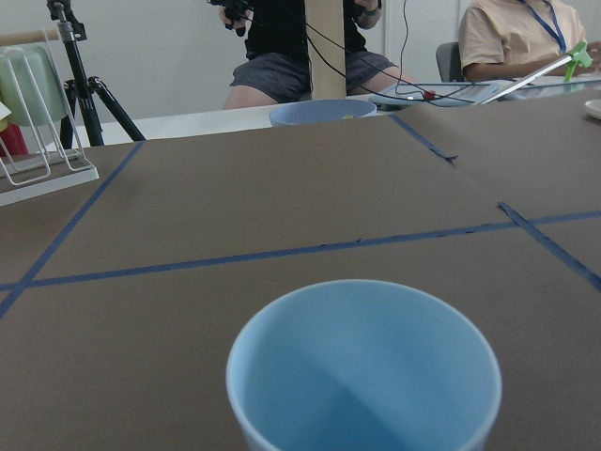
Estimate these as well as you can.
The distance between the lens and the spot at pixel [29, 187] is 50.4 cm.
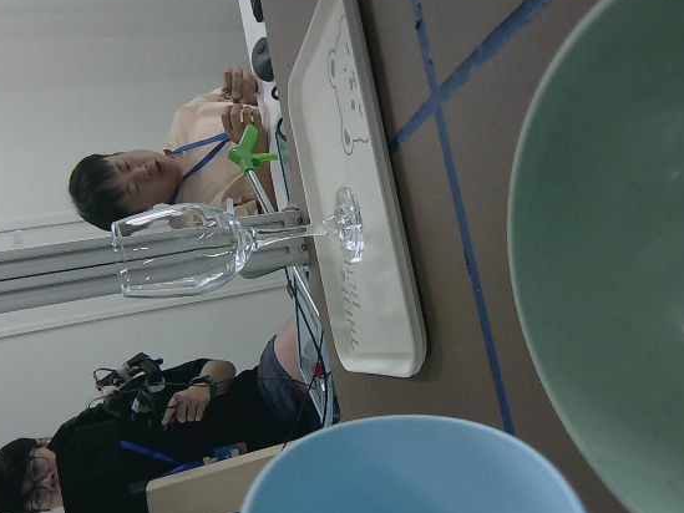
The distance between the lens and the spot at pixel [588, 409] is 16.9 cm.
